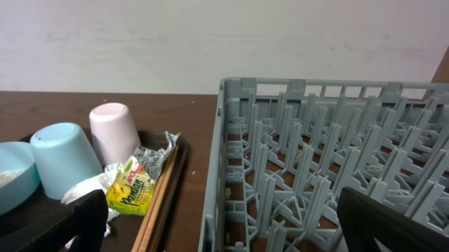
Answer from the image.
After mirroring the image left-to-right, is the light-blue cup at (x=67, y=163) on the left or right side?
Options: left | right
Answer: right
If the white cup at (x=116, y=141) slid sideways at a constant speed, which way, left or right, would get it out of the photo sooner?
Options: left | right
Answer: left
